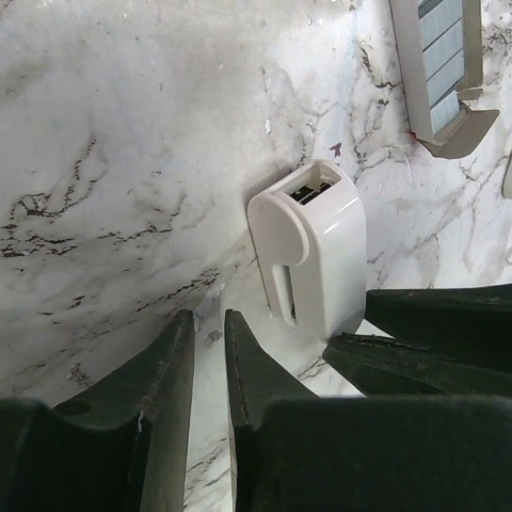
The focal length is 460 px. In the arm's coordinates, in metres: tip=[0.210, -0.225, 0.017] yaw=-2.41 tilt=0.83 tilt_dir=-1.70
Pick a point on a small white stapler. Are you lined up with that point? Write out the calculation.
Small white stapler: pixel (307, 213)
Where the gripper would land if lowered vertically: (195, 311)
Error right in the image: about 0.022 m
Error up in the image: about 0.035 m
Image right, in the arm's axes = (cos(yaw), sin(yaw)) = (cos(-2.41), sin(-2.41)) = (-0.744, -0.668)
Image up, in the arm's axes = (-sin(yaw), cos(yaw)) = (0.668, -0.744)
Move = error right * image right + error up * image up = 0.022 * (-0.744, -0.668) + 0.035 * (0.668, -0.744) = (0.007, -0.041) m
Target = tip + move = (0.210, -0.225) + (0.007, -0.041) = (0.217, -0.266) m
Length of the move = sqrt(0.007^2 + (-0.041)^2) = 0.042 m
Lined up (within 0.02 m)? 0.042 >= 0.02, so no
